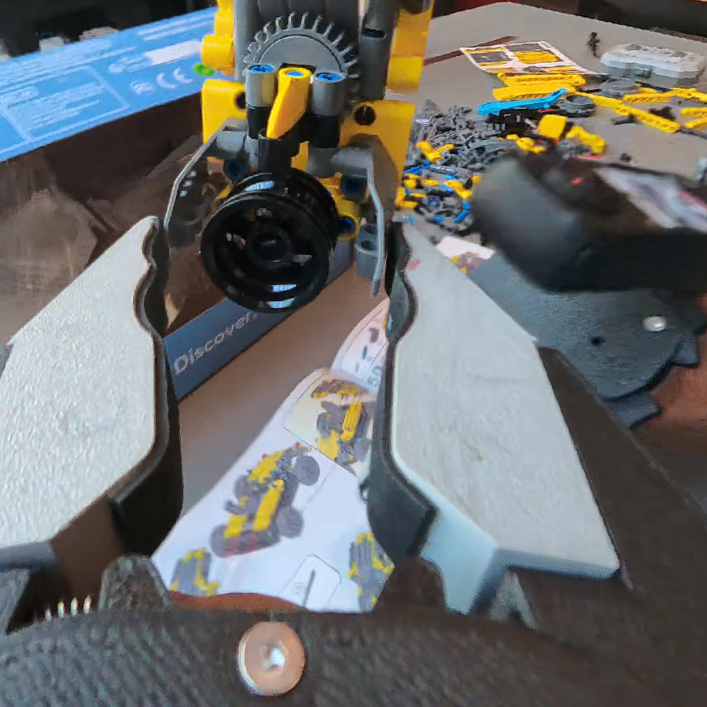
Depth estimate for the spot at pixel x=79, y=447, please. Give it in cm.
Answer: about 7.2 cm
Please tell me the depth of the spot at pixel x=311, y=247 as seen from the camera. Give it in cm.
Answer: about 12.1 cm
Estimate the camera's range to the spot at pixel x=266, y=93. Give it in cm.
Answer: about 10.9 cm
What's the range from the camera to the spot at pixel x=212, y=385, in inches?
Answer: about 13.6 in
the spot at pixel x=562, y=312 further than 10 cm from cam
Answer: yes
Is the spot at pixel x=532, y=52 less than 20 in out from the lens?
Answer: no
